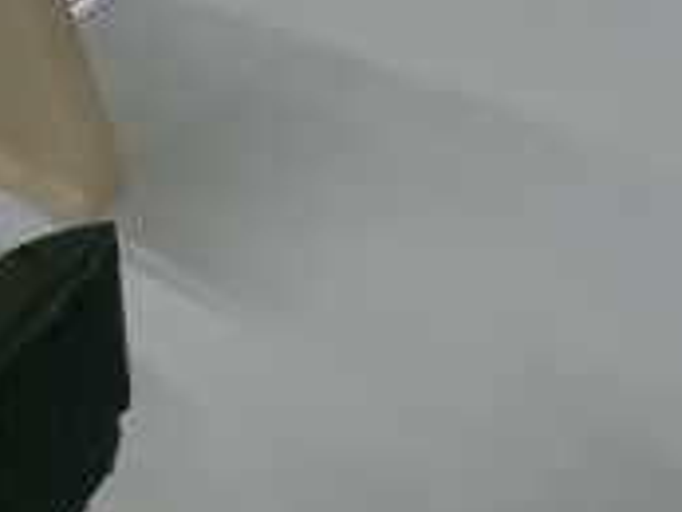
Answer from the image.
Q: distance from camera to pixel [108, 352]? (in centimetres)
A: 9 cm
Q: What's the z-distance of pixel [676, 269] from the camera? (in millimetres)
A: 223 mm
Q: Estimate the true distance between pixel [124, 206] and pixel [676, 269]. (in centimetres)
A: 17 cm
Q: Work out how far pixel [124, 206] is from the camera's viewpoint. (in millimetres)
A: 275 mm
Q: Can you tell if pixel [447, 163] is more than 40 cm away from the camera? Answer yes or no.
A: no
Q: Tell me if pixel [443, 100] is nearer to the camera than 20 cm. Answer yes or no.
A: no
